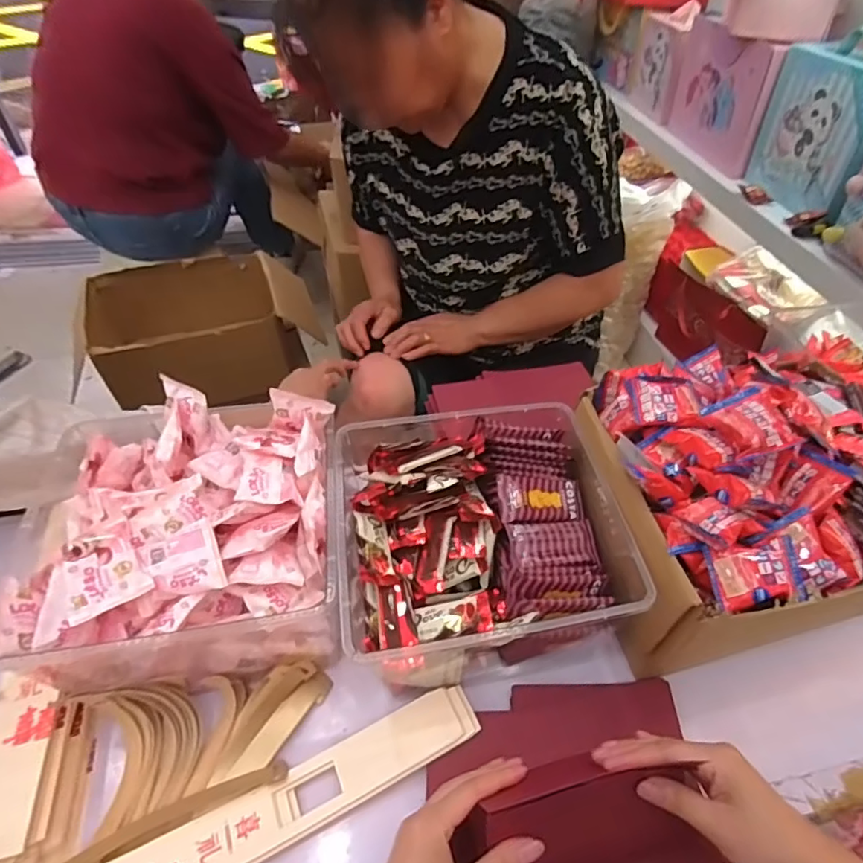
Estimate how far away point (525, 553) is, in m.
0.472
